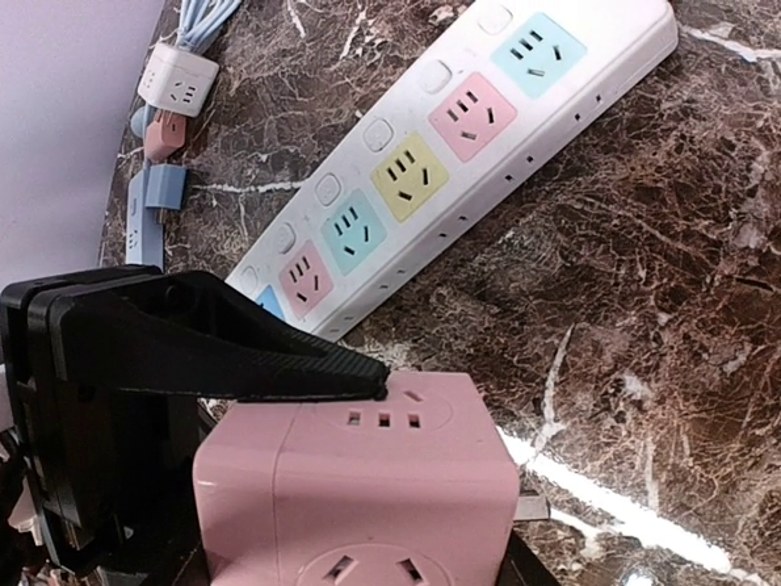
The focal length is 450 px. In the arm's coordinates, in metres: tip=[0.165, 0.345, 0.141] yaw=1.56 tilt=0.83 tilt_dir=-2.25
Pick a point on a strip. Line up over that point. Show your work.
Strip: pixel (466, 146)
Where the gripper would land: (350, 545)
Offset right in the image ≈ -0.017 m (measured parallel to the ground, though from here the point appears right of the landing spot)
Offset up in the image ≈ 0.128 m
Image right, in the arm's axes = (cos(yaw), sin(yaw)) = (cos(1.56), sin(1.56)) = (0.011, 1.000)
Image up, in the arm's axes = (-sin(yaw), cos(yaw)) = (-1.000, 0.011)
Move = offset right × image right + offset up × image up = -0.017 × (0.011, 1.000) + 0.128 × (-1.000, 0.011) = (-0.128, -0.016) m
Target = tip + move = (0.165, 0.345) + (-0.128, -0.016) = (0.037, 0.329) m
Distance to move = √((-0.128)² + (-0.016)²) = 0.129 m
Lined up before moving (within 0.02 m)? 0.129 ≥ 0.02, so no
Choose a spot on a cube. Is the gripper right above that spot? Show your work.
Cube: pixel (361, 499)
Where the gripper would land: (350, 545)
Offset right in the image ≈ 0.017 m
Offset up in the image ≈ 0.021 m
Image right, in the arm's axes = (cos(yaw), sin(yaw)) = (cos(1.56), sin(1.56)) = (0.011, 1.000)
Image up, in the arm's axes = (-sin(yaw), cos(yaw)) = (-1.000, 0.011)
Move = offset right × image right + offset up × image up = 0.017 × (0.011, 1.000) + 0.021 × (-1.000, 0.011) = (-0.021, 0.017) m
Target = tip + move = (0.165, 0.345) + (-0.021, 0.017) = (0.144, 0.362) m
Distance to move = √((-0.021)² + 0.017²) = 0.027 m
Lined up (within 0.02 m)? 0.027 ≥ 0.02, so no
